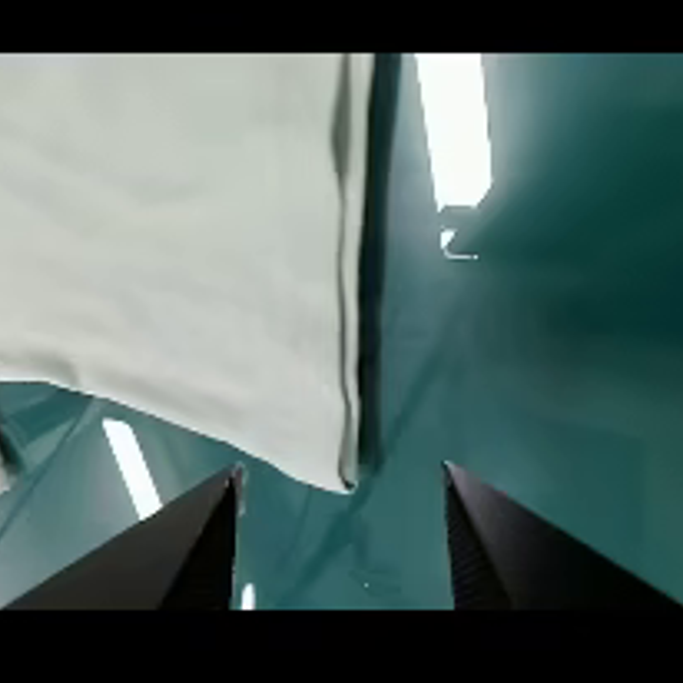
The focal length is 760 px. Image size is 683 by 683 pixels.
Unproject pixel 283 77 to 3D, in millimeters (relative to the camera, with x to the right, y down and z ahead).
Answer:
(-14, -63, 183)

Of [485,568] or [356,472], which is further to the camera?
[356,472]

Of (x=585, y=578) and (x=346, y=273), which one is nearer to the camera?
(x=585, y=578)

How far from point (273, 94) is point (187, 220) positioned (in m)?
0.048

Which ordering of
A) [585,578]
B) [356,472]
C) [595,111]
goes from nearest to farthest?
1. [585,578]
2. [595,111]
3. [356,472]

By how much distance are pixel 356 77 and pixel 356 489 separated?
0.411ft

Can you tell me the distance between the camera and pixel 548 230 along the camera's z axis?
0.572 ft

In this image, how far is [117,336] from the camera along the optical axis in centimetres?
25.3

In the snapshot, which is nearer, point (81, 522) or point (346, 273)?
point (346, 273)

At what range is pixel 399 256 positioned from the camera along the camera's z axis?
193 millimetres

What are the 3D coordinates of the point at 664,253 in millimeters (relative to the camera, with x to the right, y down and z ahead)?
(68, -19, 167)

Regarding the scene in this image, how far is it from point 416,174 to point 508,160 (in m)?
0.022

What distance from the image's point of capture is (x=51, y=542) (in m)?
0.345

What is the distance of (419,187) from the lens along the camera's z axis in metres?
0.183

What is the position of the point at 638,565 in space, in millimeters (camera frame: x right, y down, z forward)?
(80, 61, 208)

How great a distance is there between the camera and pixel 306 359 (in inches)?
8.76

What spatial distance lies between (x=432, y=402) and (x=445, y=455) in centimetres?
1.8

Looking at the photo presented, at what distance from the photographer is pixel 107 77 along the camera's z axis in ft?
0.674

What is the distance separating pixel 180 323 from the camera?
0.238m

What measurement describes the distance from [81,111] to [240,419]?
10.5 centimetres

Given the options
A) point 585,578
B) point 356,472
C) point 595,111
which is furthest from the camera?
point 356,472

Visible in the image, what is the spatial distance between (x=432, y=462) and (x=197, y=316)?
3.30 inches

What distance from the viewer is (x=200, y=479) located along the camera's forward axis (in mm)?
272
